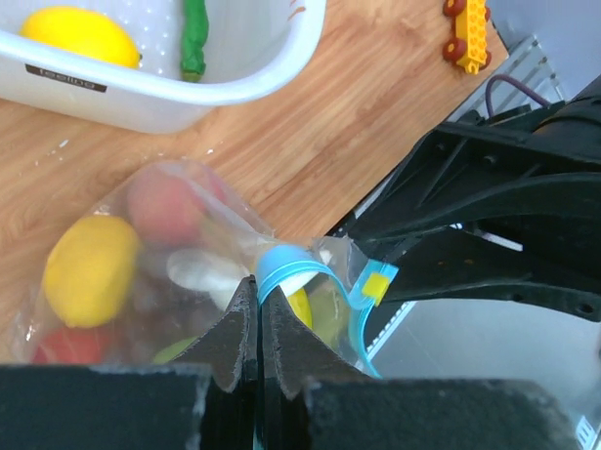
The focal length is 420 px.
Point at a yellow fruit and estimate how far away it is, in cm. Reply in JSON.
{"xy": [91, 259], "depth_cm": 29.5}
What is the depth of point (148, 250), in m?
0.31
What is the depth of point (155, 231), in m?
0.32
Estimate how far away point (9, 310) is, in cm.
31.4
